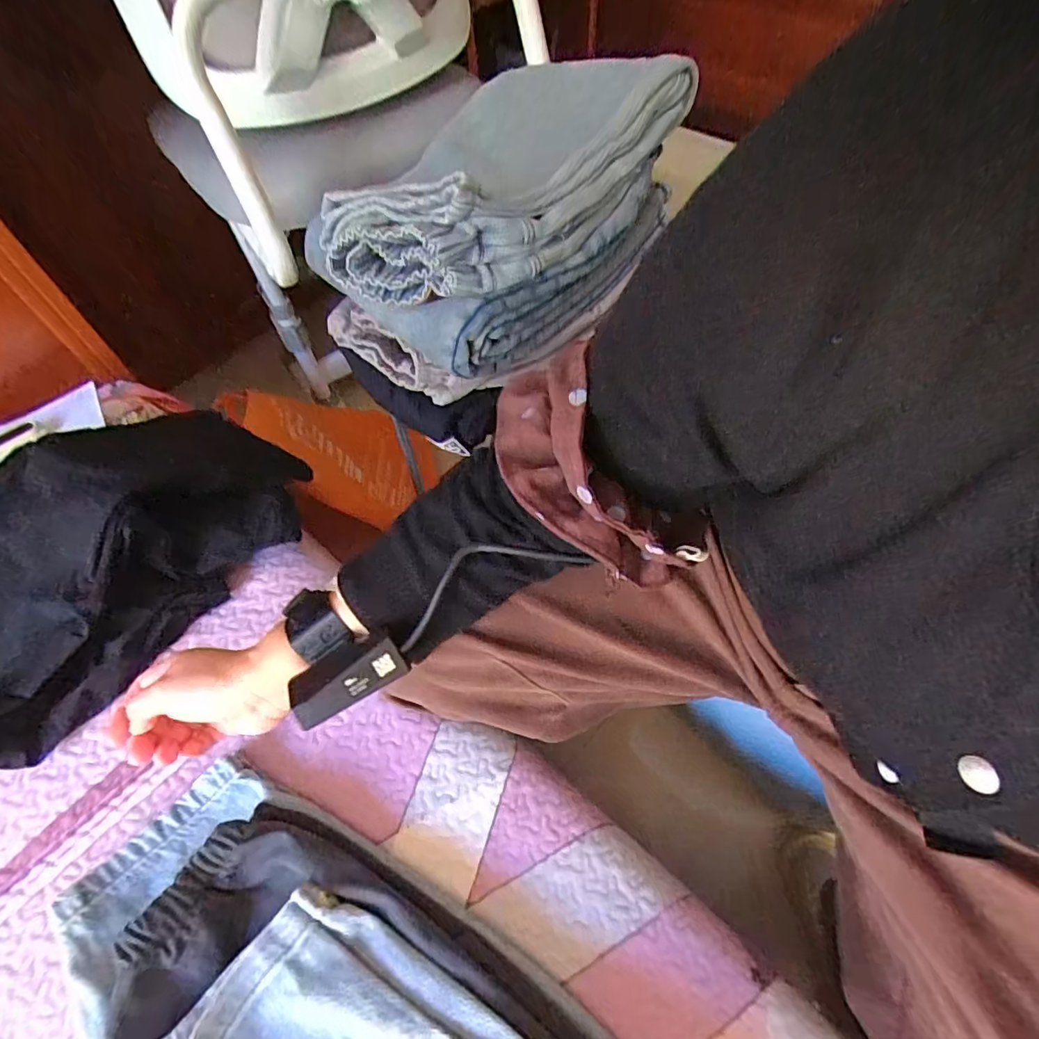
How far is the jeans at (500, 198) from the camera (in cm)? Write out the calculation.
Opposite edges: (352, 301), (695, 63)
Real size ≈ 37.6 cm
Apparent size = √((695 − 352)² + (301 − 63)²) = 417 px
Focal length ≈ 530 px
Distance = focal length × real size ÷ apparent size = 530 × 37.6 ÷ 417 = 47.8 cm
